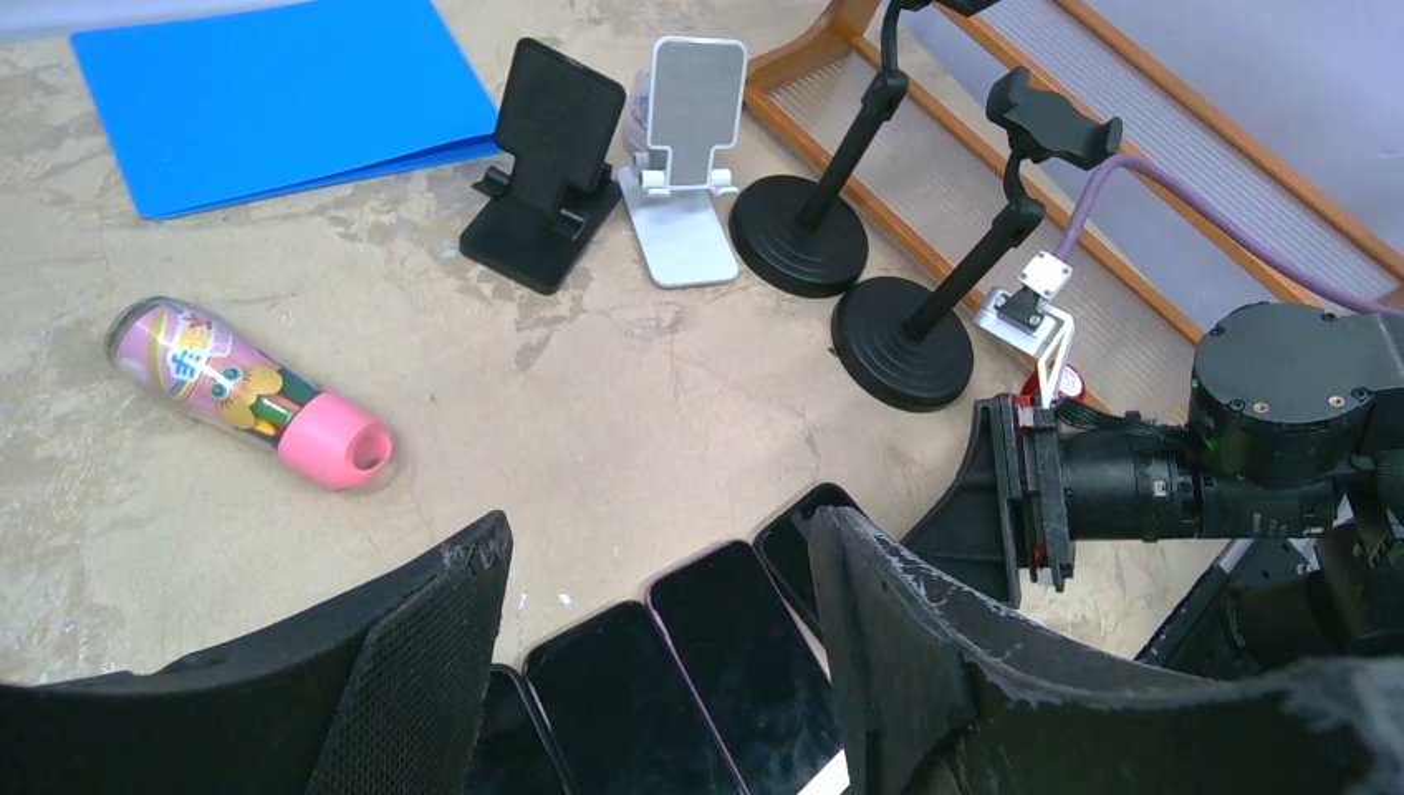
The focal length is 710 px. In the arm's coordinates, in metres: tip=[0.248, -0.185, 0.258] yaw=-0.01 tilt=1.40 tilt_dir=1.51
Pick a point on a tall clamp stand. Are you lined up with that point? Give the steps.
Tall clamp stand: pixel (899, 330)
Going straight down, the gripper lands at: (557, 709)
Error right in the picture ≈ 0.214 m
Error up in the picture ≈ 0.264 m
Picture right, in the arm's axes = (cos(yaw), sin(yaw)) = (cos(-0.01), sin(-0.01)) = (1.000, -0.010)
Picture up, in the arm's axes = (-sin(yaw), cos(yaw)) = (0.010, 1.000)
Move = error right · picture right + error up · picture up = 0.214 · (1.000, -0.010) + 0.264 · (0.010, 1.000) = (0.217, 0.262) m
New position = tip + move = (0.248, -0.185) + (0.217, 0.262) = (0.465, 0.077) m
Length of the move = √(0.217² + 0.262²) = 0.340 m
Lined up (within 0.02 m)? 0.340 ≥ 0.02, so no
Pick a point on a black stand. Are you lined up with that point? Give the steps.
Black stand: pixel (553, 199)
Going straight down, the gripper lands at: (557, 709)
Error right in the picture ≈ -0.040 m
Error up in the picture ≈ 0.285 m
Picture right, in the arm's axes = (cos(yaw), sin(yaw)) = (cos(-0.01), sin(-0.01)) = (1.000, -0.010)
Picture up, in the arm's axes = (-sin(yaw), cos(yaw)) = (0.010, 1.000)
Move = error right · picture right + error up · picture up = -0.040 · (1.000, -0.010) + 0.285 · (0.010, 1.000) = (-0.037, 0.285) m
New position = tip + move = (0.248, -0.185) + (-0.037, 0.285) = (0.211, 0.100) m
Length of the move = √((-0.037)² + 0.285²) = 0.287 m
Lined up (within 0.02 m)? 0.287 ≥ 0.02, so no
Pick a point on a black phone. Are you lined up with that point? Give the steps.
Black phone: pixel (782, 542)
Going straight down, the gripper lands at: (557, 709)
Error right in the picture ≈ 0.120 m
Error up in the picture ≈ 0.097 m
Picture right, in the arm's axes = (cos(yaw), sin(yaw)) = (cos(-0.01), sin(-0.01)) = (1.000, -0.010)
Picture up, in the arm's axes = (-sin(yaw), cos(yaw)) = (0.010, 1.000)
Move = error right · picture right + error up · picture up = 0.120 · (1.000, -0.010) + 0.097 · (0.010, 1.000) = (0.121, 0.096) m
New position = tip + move = (0.248, -0.185) + (0.121, 0.096) = (0.369, -0.089) m
Length of the move = √(0.121² + 0.096²) = 0.154 m
Lined up (within 0.02 m)? 0.154 ≥ 0.02, so no
